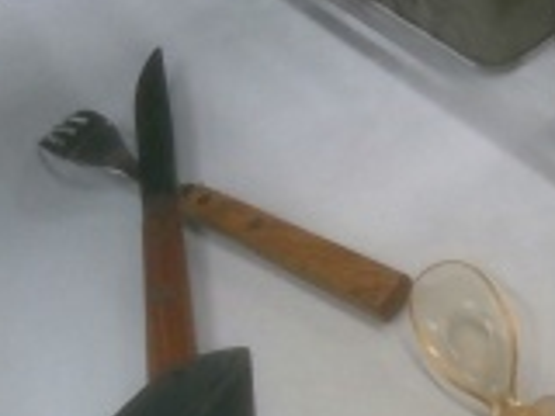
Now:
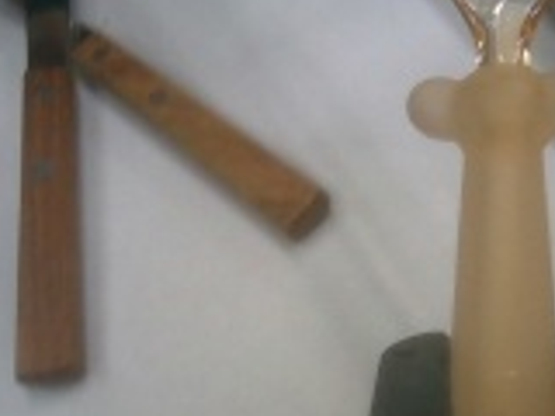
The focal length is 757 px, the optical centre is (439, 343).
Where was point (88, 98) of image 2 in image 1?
[193, 238]
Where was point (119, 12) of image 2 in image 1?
[217, 168]
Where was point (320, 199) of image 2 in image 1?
[404, 281]
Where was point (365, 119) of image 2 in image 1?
[431, 220]
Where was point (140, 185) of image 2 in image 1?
[244, 298]
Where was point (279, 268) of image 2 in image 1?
[373, 345]
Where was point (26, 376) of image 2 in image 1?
out of view
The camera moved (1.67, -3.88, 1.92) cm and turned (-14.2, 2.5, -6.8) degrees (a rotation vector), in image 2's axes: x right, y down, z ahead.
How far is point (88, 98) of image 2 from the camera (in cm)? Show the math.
Same point in image 1: (193, 238)
Lens distortion: small
Corrected for the turn = (193, 238) rotated by (14.2, -2.5, 6.8) degrees = (163, -2)
Disparity in y = -2 - 98 = -100 px
Pixels from centre = -2 - 343 = -345 px
Depth = (focal length × move down - pixels from centre × move ahead) / disparity = (757 × (-3.88) - (-345) × 1.92) / (-100) = (-2937.16 - (-662.4)) / (-100) = -2274.76 / (-100) = 22.7 cm
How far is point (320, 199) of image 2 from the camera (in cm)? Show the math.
Same point in image 1: (404, 281)
Lens distortion: small
Corrected for the turn = (404, 281) rotated by (14.2, -2.5, 6.8) degrees = (388, 78)
Disparity in y = 78 - 199 = -121 px
Pixels from centre = 78 - 343 = -265 px
Depth = (focal length × move down - pixels from centre × move ahead) / disparity = (757 × (-3.88) - (-265) × 1.92) / (-121) = (-2937.16 - (-508.8)) / (-121) = -2428.36 / (-121) = 20.1 cm
